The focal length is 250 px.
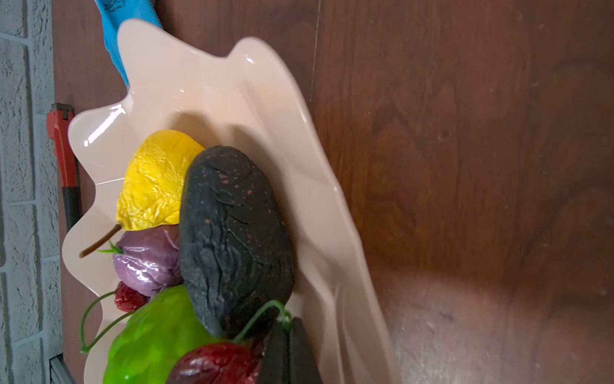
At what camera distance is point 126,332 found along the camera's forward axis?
0.129m

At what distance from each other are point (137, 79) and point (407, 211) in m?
0.163

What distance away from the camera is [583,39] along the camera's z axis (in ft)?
0.303

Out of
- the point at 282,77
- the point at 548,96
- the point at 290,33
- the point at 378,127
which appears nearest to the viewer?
the point at 282,77

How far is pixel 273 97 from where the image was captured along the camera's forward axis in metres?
0.085

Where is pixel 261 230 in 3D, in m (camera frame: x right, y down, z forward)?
(-0.022, 0.017, 0.114)

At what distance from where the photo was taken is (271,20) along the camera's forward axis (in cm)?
15.7

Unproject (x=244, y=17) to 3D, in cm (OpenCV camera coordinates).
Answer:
(-4.3, -11.2, 16.8)

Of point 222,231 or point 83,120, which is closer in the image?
point 222,231

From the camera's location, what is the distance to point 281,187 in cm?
12.6

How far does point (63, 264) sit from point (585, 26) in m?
0.657

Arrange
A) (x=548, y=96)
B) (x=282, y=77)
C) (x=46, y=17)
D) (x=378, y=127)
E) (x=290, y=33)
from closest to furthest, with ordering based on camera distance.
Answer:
(x=282, y=77) → (x=548, y=96) → (x=378, y=127) → (x=290, y=33) → (x=46, y=17)

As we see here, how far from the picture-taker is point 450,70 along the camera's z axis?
11.1 centimetres

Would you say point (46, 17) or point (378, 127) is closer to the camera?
point (378, 127)

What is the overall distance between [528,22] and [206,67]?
0.133m

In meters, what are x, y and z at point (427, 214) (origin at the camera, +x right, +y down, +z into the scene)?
(0.054, 0.010, 0.119)

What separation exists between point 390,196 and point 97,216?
227mm

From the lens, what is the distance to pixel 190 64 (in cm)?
12.4

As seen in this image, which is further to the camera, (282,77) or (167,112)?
(167,112)

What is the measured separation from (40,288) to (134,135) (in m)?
0.567

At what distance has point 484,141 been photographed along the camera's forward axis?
10.7 cm

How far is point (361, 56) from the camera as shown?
0.425ft

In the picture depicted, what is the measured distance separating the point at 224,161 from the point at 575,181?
13.4 centimetres
